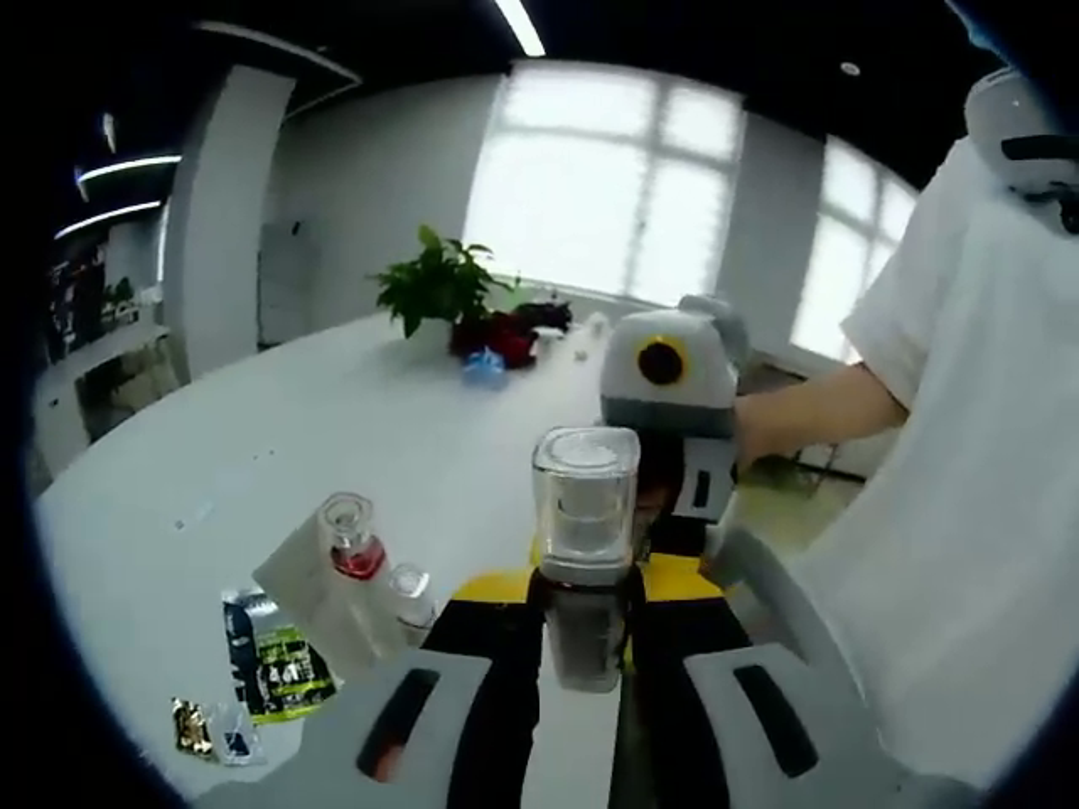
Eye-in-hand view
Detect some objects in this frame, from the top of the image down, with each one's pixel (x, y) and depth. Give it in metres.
1. green potted plant: [447, 282], 0.917 m
2. dark red cloth: [509, 336], 1.029 m
3. blue plastic wrapper: [486, 369], 0.853 m
4. glass bottle with red liquid: [359, 557], 0.203 m
5. white paper: [300, 577], 0.138 m

